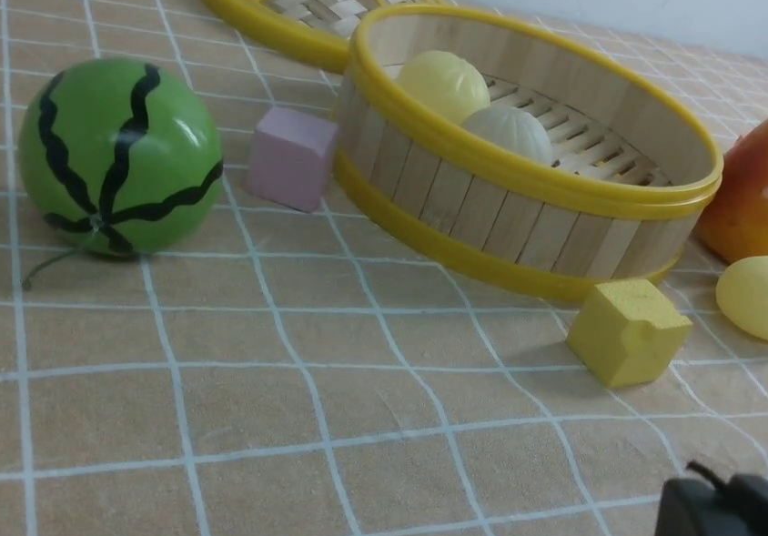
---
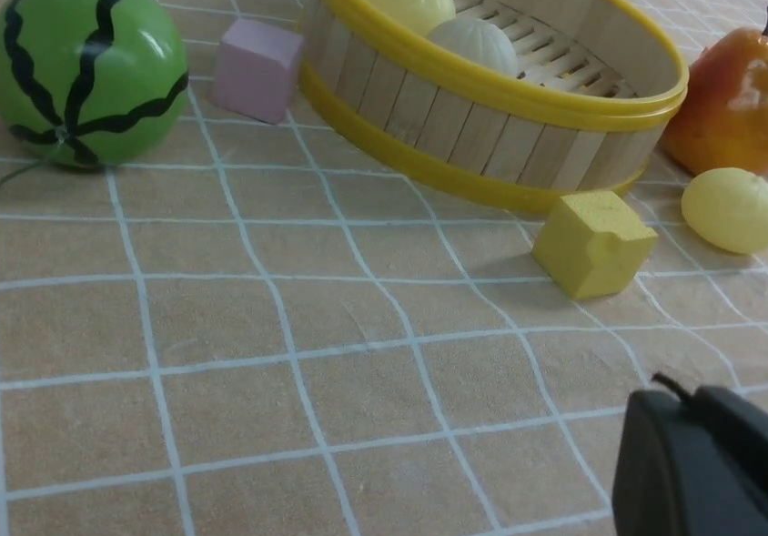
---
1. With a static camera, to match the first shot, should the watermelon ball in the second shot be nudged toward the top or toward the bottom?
toward the bottom
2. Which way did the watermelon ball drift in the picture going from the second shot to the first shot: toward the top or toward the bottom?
toward the bottom
